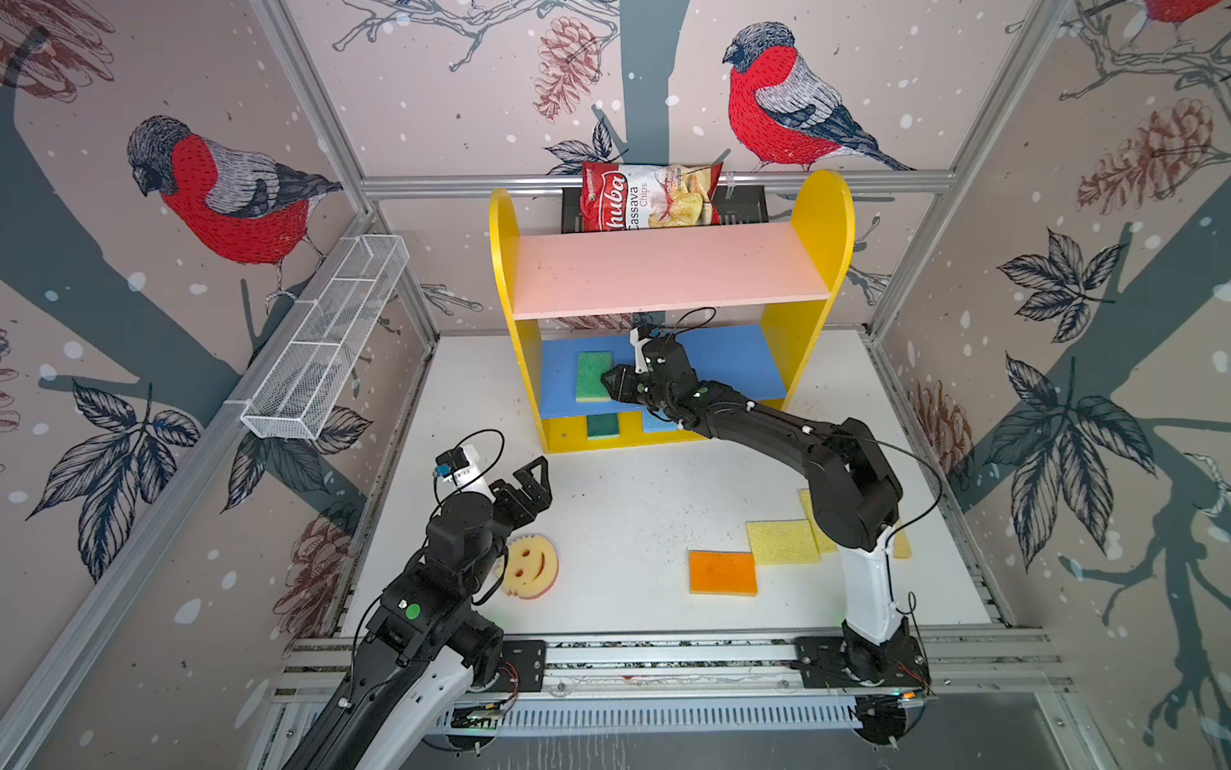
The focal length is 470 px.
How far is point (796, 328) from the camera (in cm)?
78.4
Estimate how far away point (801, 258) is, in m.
0.784
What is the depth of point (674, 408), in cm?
72.5
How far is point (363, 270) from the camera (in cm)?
91.7
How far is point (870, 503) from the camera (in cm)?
53.0
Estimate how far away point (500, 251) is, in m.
0.634
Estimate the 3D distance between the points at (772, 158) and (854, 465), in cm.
65.3
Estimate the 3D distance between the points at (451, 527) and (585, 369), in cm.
47.9
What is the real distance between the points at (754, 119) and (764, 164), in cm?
9.5
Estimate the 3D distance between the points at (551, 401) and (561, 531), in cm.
24.9
